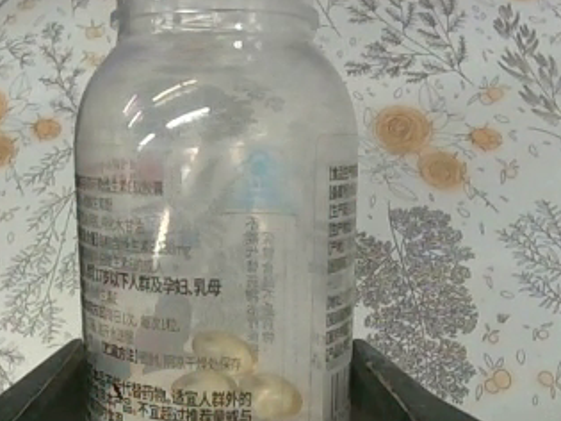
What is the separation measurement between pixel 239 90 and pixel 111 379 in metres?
0.052

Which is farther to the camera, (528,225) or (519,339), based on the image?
(528,225)

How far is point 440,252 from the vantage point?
1.447ft

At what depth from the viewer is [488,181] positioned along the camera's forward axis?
46.6cm

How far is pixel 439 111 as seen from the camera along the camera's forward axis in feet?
1.623

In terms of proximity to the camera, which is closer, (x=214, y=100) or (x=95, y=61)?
(x=214, y=100)

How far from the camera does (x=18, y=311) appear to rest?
0.427 metres

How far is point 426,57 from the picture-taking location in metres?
0.518

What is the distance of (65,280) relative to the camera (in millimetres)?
437

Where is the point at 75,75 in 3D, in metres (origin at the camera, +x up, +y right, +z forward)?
(0.101, -0.154, 0.522)

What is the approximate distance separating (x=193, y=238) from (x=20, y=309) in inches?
14.12

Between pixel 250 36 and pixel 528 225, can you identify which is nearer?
pixel 250 36

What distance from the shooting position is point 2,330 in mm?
420

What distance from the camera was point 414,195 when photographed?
462mm

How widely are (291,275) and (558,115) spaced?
42.7 cm

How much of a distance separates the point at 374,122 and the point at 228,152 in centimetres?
39.4

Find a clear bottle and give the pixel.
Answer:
(216,227)

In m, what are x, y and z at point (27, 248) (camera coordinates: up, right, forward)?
(-0.025, -0.168, 0.449)
